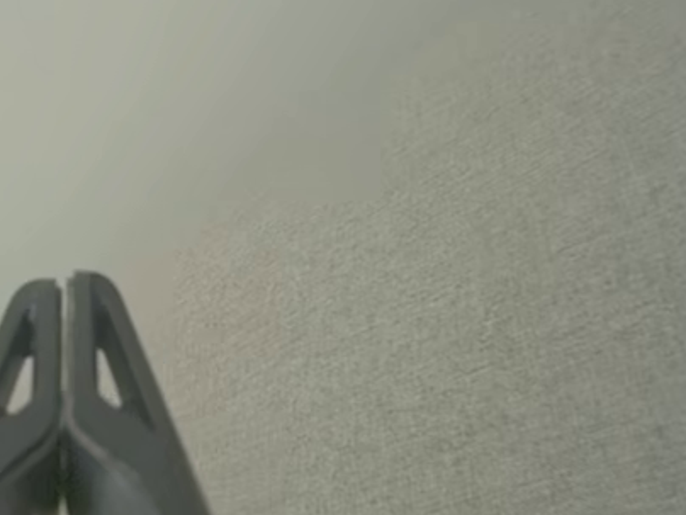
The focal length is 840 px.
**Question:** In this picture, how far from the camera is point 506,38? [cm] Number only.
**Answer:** 40.6

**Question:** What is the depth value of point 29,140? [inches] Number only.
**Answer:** 32.7

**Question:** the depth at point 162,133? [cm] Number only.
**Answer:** 82.1

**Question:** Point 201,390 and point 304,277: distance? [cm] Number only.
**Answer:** 6.9

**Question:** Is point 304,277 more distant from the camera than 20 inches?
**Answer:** No

